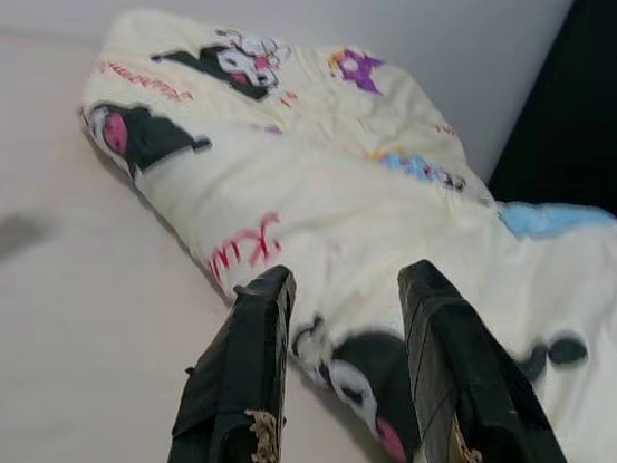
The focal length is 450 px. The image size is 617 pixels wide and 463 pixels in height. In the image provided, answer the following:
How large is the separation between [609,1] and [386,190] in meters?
0.909

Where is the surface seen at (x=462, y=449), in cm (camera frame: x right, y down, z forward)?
(2.2, 3.2, 6.7)

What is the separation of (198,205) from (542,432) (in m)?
0.380

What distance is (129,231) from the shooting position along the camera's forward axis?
0.460 meters

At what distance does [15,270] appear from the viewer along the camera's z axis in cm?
39.1

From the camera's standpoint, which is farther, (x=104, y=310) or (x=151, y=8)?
(x=151, y=8)

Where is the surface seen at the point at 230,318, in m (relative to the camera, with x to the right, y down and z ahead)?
(-0.014, 0.015, 0.080)

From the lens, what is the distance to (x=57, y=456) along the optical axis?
0.281 m

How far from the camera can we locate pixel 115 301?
385 millimetres

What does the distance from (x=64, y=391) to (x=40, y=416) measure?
0.021m

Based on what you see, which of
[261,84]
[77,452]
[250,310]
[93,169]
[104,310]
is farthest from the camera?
[261,84]

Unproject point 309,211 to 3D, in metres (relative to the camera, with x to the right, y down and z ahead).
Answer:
(0.000, -0.017, 0.395)

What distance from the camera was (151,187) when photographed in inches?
18.08

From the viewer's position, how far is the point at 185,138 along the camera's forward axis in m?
0.439

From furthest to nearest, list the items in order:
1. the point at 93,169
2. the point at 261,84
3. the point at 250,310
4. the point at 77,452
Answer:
the point at 261,84 → the point at 93,169 → the point at 77,452 → the point at 250,310

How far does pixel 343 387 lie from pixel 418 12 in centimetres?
93.9

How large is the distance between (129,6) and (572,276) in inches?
35.28

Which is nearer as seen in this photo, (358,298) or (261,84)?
(358,298)

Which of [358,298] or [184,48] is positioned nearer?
[358,298]

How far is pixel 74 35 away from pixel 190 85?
1.166ft

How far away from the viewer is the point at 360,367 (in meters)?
0.297

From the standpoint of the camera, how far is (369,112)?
77.8cm

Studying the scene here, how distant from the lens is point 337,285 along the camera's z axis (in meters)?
0.340
